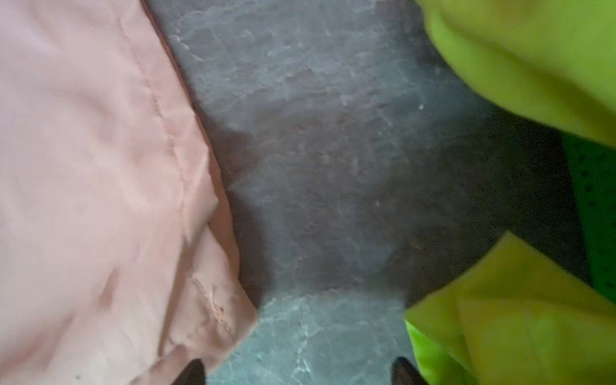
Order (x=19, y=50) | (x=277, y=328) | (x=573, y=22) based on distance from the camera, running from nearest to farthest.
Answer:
1. (x=573, y=22)
2. (x=277, y=328)
3. (x=19, y=50)

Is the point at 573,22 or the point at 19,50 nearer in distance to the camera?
the point at 573,22

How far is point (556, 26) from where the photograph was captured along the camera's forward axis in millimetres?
88

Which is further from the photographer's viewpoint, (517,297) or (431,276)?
(431,276)

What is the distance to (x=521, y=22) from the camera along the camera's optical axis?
3.83 inches

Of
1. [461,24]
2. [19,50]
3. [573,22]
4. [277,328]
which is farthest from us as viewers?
[19,50]

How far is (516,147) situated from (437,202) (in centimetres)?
5.7

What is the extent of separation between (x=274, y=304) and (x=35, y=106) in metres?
0.18

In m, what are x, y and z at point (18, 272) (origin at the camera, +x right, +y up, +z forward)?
(-0.160, -0.042, 0.153)

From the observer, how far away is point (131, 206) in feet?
0.54

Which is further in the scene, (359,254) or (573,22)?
(359,254)

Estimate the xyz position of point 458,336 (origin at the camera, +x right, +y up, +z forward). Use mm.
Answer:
(60, -55, 120)

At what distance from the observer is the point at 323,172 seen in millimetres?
175

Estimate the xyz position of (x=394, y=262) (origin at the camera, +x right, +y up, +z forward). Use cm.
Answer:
(4.7, -3.7, 16.5)

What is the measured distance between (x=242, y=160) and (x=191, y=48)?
78 mm

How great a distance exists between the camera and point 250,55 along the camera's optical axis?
190mm

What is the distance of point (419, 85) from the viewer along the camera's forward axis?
18.9 cm

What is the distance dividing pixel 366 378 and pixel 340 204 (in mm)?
88

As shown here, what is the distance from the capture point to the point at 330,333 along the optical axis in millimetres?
156

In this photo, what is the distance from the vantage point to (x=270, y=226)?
0.17m

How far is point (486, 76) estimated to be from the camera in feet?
0.40

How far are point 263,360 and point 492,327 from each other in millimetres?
109

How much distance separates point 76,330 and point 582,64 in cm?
22.7
